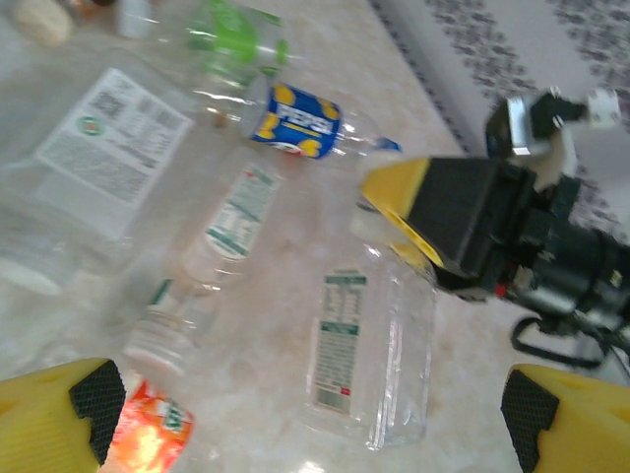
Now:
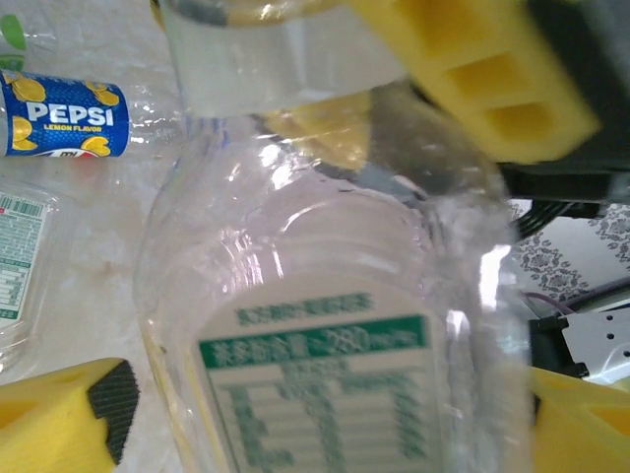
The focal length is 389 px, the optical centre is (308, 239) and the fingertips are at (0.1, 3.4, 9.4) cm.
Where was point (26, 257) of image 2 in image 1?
[259, 215]
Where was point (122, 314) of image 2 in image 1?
[289, 285]
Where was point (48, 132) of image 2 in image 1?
[284, 128]
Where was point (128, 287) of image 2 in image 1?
[297, 263]
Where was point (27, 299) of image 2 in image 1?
[253, 245]
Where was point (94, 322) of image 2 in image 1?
[270, 283]
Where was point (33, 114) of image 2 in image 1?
[280, 113]
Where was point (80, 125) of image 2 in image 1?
[305, 128]
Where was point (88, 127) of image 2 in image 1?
[309, 131]
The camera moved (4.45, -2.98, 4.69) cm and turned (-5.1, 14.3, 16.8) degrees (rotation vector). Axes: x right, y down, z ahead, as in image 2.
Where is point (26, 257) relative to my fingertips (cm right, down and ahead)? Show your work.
In image 1: (259, 215)
Lens distortion: small
Without the rotation = (259, 215) rotated by (5.1, -14.3, -16.8) degrees = (145, 209)
Parallax in x = 145 − 26 = 119 px
Pixels from centre = 145 − 308 = -163 px
Depth = (focal length × move right − pixels from centre × move ahead) ÷ parallax = (389 × 4.45 − (-163) × 4.69) ÷ 119 = (1731.05 − (-764.47)) ÷ 119 = 2495.52 ÷ 119 = 21.0 cm
Right of the camera ≈ -15.5 cm
Down from the camera ≈ 1.0 cm
From the fingertips = (right, down, depth) − fingertips = (-15.5, 1.0, 21.0) − (0.1, 3.4, 9.4) = (-15.6, -2.4, 11.6) cm
If I closed now, would that point be between the fingertips? no
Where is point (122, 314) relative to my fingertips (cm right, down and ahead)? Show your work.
In image 1: (289, 285)
Lens distortion: small
Without the rotation = (289, 285) rotated by (5.1, -14.3, -16.8) degrees = (200, 270)
Parallax in x = 200 − 122 = 78 px
Pixels from centre = 200 − 308 = -108 px
Depth = (focal length × move right − pixels from centre × move ahead) ÷ parallax = (389 × 4.45 − (-108) × 4.69) ÷ 78 = (1731.05 − (-506.52)) ÷ 78 = 2237.57 ÷ 78 = 28.7 cm
Right of the camera ≈ -13.9 cm
Down from the camera ≈ 5.6 cm
From the fingertips = (right, down, depth) − fingertips = (-13.9, 5.6, 28.7) − (0.1, 3.4, 9.4) = (-14.0, 2.2, 19.3) cm
If I closed now, would that point be between the fingertips? no
